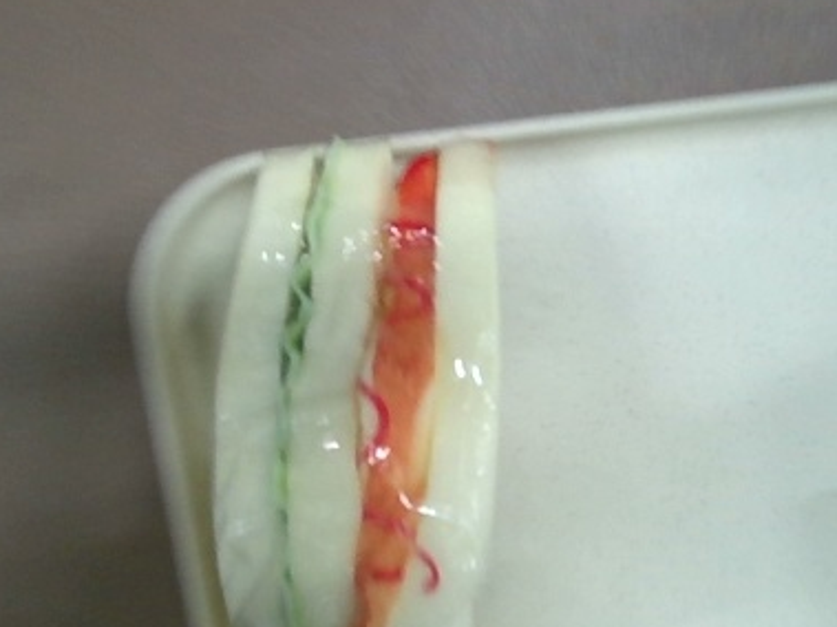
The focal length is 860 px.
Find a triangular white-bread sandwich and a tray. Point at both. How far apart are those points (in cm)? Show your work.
Triangular white-bread sandwich: at (356, 365), depth ≈ 13.1 cm
Tray: at (778, 294), depth ≈ 22.0 cm
Difference across the image ≈ 9.9 cm
Depth difference = 22.0 − 13.1 = 8.9 cm
Distance = √(difference across the image² + depth difference²) = √(9.9² + 8.9²) = 13.3 cm
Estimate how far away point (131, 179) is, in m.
0.205
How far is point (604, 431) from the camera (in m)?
0.219
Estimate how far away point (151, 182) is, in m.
0.206
